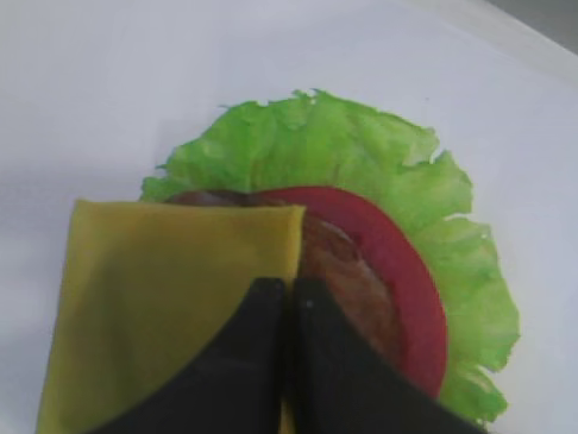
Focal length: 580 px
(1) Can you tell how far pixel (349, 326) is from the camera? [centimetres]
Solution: approx. 9.6 cm
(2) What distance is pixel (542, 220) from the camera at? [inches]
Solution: approx. 6.9 in
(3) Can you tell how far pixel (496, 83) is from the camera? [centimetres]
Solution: approx. 18.3 cm
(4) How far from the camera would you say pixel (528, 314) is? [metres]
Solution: approx. 0.172 m
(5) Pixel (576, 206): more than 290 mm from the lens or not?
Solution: no
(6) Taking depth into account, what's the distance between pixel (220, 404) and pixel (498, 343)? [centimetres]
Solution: approx. 10.6 cm
